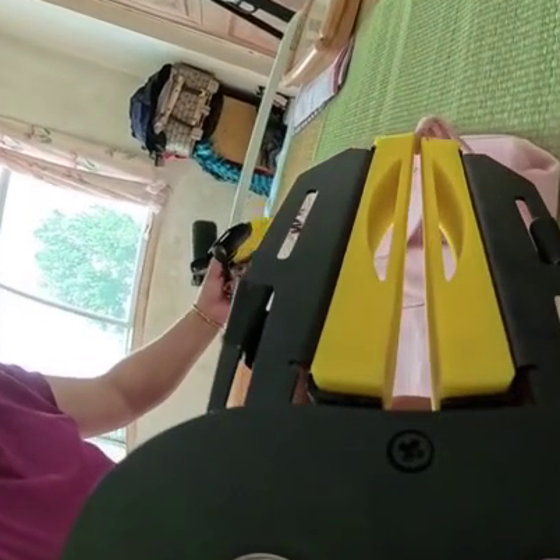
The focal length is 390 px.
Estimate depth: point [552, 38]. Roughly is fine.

23 centimetres

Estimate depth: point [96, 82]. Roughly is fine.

303 centimetres

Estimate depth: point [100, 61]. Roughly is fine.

295 centimetres

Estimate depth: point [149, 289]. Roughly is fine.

361 centimetres

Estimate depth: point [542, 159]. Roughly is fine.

23 centimetres

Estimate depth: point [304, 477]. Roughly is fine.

6 centimetres

